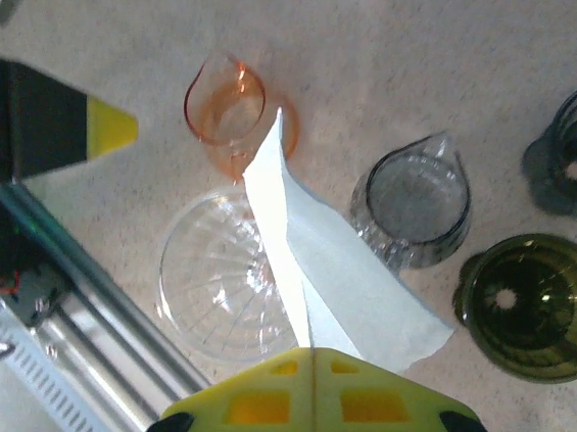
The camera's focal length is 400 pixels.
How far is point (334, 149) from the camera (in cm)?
41.1
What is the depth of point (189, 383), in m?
0.407
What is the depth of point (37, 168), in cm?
20.4
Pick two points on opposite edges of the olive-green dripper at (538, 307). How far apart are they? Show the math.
Actual size ~ 10.5 cm
Opposite edges: (518, 377), (560, 237)
Size in the image = sqrt((560 - 518)**2 + (377 - 237)**2) = 146 px
